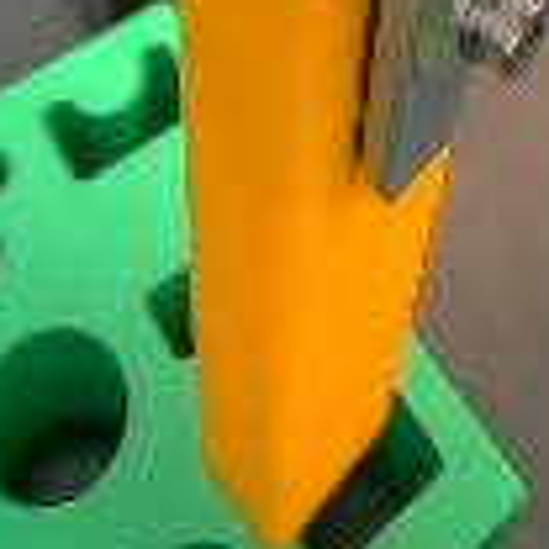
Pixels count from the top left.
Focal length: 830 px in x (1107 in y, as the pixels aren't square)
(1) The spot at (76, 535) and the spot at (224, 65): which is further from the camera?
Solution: The spot at (76, 535), it's more distant.
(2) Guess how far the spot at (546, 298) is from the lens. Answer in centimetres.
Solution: The depth is 37.1 cm.
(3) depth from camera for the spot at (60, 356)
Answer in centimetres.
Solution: Maybe 30.9 cm.
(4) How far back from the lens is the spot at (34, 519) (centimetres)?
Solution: Maybe 26.6 cm.
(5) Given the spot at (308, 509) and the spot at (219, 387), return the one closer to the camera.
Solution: Should be the spot at (219, 387).
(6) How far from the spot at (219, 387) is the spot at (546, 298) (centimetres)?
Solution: Around 22.2 cm, point to point.
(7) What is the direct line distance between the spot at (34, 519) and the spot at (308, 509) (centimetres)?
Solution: About 9.6 cm.
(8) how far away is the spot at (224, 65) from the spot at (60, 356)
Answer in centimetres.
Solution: Somewhere around 19.5 cm.
